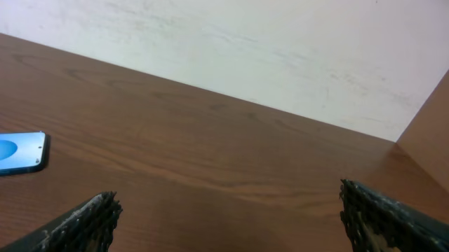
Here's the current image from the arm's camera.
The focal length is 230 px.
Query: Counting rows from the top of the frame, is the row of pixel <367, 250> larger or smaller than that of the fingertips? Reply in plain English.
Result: The row number is larger for pixel <367, 250>.
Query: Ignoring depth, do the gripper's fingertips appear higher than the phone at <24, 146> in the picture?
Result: No.
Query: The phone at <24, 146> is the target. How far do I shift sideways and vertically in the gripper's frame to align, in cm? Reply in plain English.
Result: To line the gripper up with the phone at <24, 146> in its own frame, it should move 24.9 cm left and 7.1 cm down.
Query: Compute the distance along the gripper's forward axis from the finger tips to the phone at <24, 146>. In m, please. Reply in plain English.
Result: Ignoring sideways offset, the phone at <24, 146> is ahead of the fingertips along the approach axis by 0.171 m.
